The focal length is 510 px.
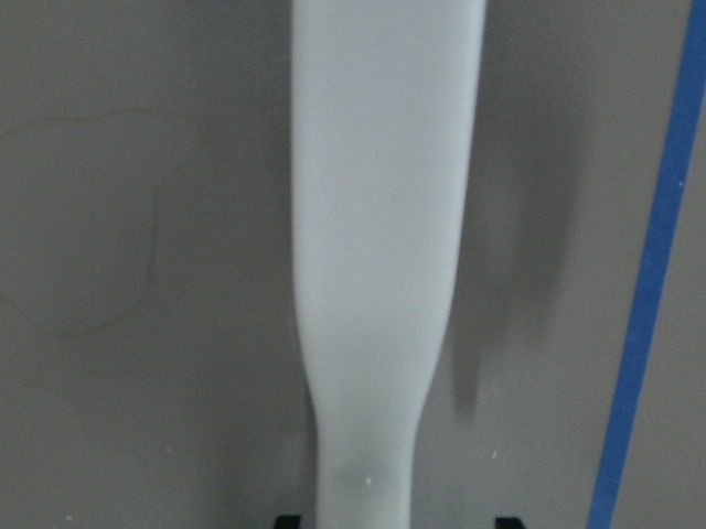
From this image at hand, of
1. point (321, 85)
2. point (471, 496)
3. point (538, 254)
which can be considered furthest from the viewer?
point (471, 496)

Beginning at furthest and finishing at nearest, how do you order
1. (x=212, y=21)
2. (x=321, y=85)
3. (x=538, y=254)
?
(x=538, y=254) > (x=212, y=21) > (x=321, y=85)

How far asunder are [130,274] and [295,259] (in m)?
0.06

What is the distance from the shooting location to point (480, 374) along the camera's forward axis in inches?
7.23

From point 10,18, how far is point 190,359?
11.6 centimetres

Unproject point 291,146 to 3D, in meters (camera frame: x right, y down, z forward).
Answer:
(-0.019, -0.036, 0.159)

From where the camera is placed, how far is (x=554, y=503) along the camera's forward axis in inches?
7.91

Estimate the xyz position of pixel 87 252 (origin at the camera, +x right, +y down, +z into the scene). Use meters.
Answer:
(-0.086, -0.003, 0.164)

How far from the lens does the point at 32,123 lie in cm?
15.2

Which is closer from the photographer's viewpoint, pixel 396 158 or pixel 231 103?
pixel 396 158

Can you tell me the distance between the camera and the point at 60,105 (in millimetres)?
151

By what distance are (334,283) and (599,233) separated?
0.10 m

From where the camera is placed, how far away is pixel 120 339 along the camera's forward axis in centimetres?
17.2

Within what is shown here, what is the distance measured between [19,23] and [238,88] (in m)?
0.06

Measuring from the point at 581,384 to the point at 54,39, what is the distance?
206 mm

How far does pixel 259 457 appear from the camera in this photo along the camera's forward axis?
18.7 centimetres

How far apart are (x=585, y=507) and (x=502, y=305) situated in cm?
9.5

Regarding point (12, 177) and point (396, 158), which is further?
point (12, 177)

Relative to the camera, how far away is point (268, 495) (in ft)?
0.63

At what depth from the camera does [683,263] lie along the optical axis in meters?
0.18

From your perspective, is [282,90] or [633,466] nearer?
[282,90]

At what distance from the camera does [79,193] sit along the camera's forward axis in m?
0.16

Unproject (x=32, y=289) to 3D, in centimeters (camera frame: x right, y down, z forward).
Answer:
(-10.5, 0.9, 16.6)
